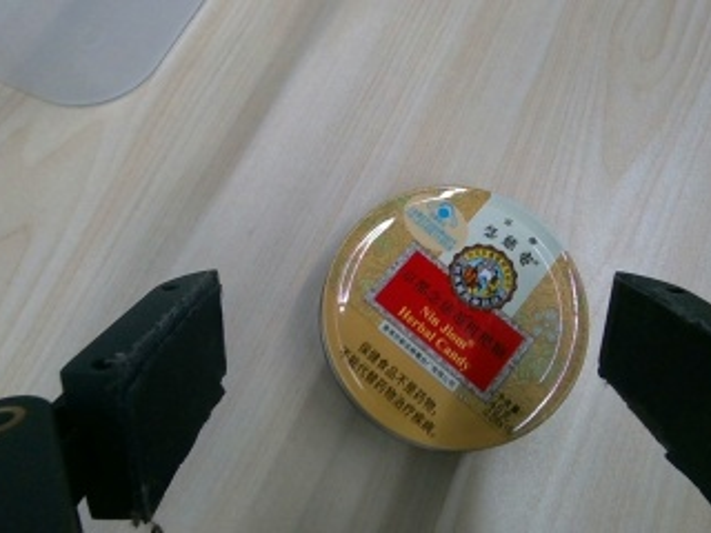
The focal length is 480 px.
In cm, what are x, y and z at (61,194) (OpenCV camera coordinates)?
(-9.7, -2.4, 16.1)

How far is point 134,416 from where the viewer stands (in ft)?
0.213

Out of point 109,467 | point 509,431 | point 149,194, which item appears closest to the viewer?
point 109,467

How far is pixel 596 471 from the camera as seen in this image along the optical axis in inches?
5.38

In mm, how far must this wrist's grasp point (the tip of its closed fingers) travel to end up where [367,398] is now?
28

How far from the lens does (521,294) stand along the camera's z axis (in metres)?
0.126

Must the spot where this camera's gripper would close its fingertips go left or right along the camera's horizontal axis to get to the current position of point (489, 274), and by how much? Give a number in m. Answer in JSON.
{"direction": "right", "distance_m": 0.023}

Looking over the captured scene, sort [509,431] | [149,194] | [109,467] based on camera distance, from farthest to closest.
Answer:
[149,194]
[509,431]
[109,467]

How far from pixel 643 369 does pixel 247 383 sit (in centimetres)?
10.4

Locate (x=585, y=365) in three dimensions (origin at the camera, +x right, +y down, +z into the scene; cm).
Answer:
(7.0, 3.0, 14.5)

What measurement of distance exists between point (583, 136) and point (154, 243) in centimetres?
14.9

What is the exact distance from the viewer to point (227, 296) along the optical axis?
5.93 inches

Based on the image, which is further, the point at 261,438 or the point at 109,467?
the point at 261,438

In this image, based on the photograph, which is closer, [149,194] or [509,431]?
[509,431]

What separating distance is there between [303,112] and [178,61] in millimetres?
50

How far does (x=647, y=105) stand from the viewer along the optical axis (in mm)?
169

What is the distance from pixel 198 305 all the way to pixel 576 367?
0.094m

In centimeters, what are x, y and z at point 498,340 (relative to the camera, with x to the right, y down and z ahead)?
(3.7, 1.9, 12.3)

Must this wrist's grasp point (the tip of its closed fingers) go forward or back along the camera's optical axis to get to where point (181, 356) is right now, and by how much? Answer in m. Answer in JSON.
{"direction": "back", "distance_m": 0.036}

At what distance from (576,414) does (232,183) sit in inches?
5.12

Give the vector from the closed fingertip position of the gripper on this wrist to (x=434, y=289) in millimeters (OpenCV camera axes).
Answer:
(8, -1, 14)

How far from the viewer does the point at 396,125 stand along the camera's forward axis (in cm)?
16.7

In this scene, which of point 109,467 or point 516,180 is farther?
point 516,180

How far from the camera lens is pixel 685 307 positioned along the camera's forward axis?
76 millimetres

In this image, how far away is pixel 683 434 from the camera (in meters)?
0.074

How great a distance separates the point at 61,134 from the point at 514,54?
163mm

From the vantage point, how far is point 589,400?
5.59 inches
